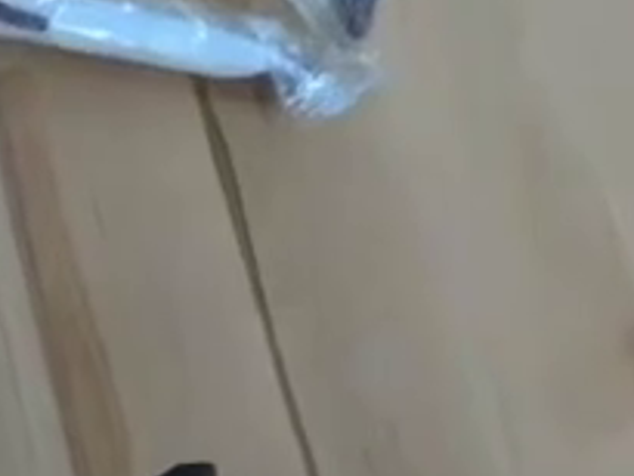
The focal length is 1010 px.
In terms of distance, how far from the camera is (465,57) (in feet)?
0.801

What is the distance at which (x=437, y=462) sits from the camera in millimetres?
205

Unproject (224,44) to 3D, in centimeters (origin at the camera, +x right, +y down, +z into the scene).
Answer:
(-1.9, -4.1, 22.5)

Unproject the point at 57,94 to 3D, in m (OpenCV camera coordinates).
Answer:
(-0.054, -0.030, 0.221)

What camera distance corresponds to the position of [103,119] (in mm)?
221

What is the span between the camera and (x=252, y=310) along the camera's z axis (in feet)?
0.692

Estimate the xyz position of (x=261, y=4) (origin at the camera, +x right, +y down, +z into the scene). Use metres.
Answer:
(-0.012, -0.053, 0.239)

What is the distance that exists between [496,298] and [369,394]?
1.45 inches

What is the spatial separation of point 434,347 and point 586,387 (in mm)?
35

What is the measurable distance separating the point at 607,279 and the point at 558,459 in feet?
0.146

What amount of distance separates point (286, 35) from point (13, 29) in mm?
56

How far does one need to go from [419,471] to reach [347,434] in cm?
1.7

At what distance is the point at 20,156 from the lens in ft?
0.705

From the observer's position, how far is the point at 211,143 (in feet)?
0.733

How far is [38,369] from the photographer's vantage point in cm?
19.9

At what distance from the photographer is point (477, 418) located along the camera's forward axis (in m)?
0.210

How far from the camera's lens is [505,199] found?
0.231m
